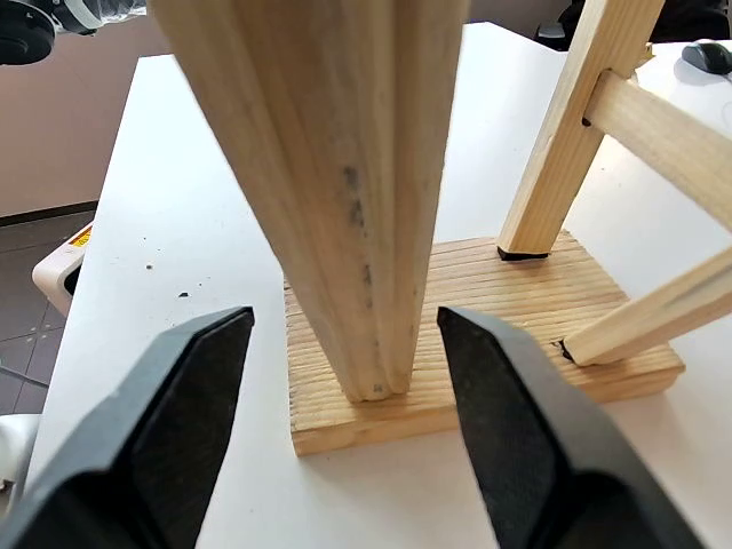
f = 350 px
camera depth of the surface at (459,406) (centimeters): 9.1
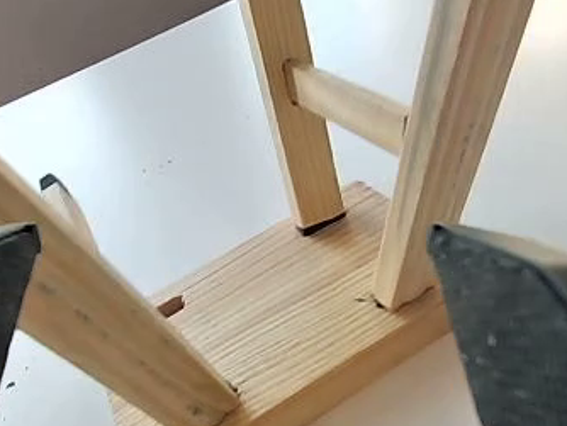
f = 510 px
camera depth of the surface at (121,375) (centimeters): 22.3
